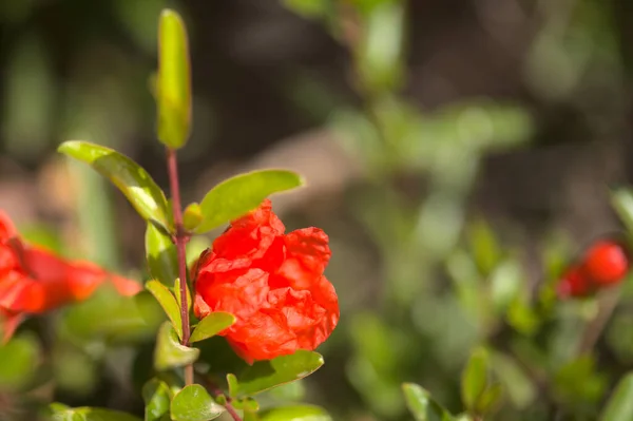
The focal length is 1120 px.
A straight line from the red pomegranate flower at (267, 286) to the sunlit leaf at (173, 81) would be five centimetres long.
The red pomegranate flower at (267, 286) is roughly four centimetres across.
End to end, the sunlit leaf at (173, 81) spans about three centimetres.
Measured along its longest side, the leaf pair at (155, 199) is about six centimetres.
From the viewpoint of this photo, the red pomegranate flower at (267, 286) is twenty-seven centimetres away.
